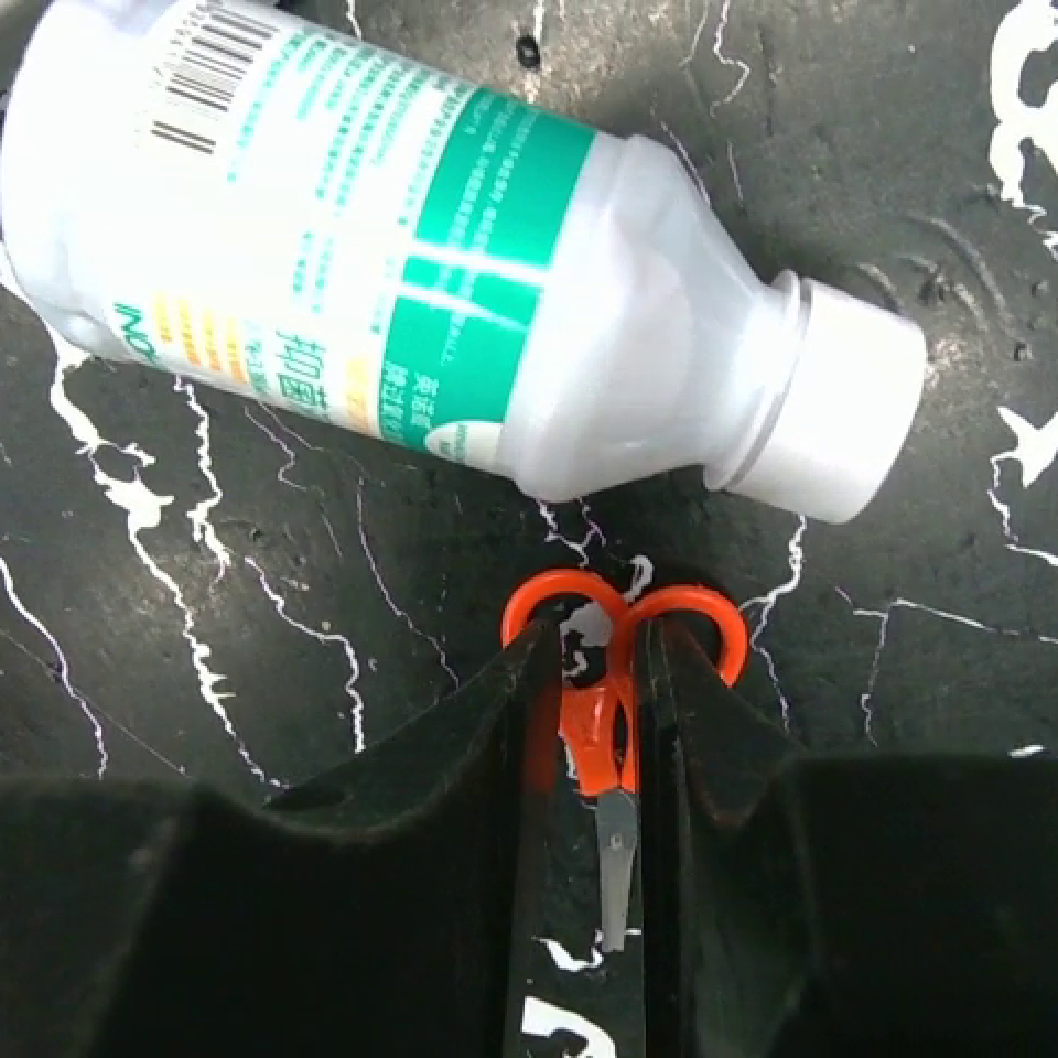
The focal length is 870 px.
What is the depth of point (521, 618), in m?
0.15
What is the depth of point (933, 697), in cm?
16.1
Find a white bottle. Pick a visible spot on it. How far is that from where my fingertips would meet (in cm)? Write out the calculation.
Where the fingertips would meet: at (595, 635), depth ≈ 14.9 cm
White bottle: at (261, 208), depth ≈ 8.6 cm
Forward = object depth - fingertip depth = 8.6 - 14.9 = -6.3 cm
Right of the fingertips ≈ -3.0 cm
Down from the fingertips ≈ -4.9 cm
Total distance = √(forward² + right² + down²) = √((-6.3)² + (-3.0)² + (-4.9)²) = 8.5 cm
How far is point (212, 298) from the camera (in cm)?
8.9
